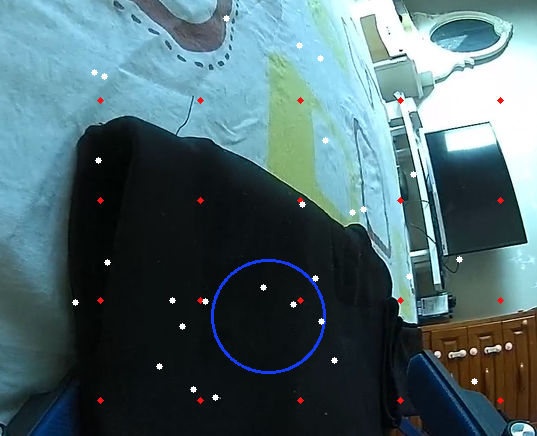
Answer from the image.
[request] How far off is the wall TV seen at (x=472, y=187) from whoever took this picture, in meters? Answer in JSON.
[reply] {"result_m": 1.942}
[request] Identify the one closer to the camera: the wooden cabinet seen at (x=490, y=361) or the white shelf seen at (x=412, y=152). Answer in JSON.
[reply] {"result": "wooden cabinet"}
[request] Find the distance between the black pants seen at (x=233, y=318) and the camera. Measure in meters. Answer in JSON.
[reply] {"result_m": 0.132}
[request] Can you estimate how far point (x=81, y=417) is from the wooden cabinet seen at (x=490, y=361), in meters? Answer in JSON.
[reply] {"result_m": 1.885}
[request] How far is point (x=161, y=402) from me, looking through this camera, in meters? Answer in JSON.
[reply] {"result_m": 0.096}
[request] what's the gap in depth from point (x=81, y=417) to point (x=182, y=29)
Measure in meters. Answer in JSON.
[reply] {"result_m": 0.098}
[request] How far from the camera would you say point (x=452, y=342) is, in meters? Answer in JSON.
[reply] {"result_m": 1.572}
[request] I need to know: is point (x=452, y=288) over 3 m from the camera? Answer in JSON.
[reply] {"result": false}
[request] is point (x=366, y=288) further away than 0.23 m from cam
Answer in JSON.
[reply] {"result": true}
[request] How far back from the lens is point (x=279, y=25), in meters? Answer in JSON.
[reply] {"result_m": 0.340}
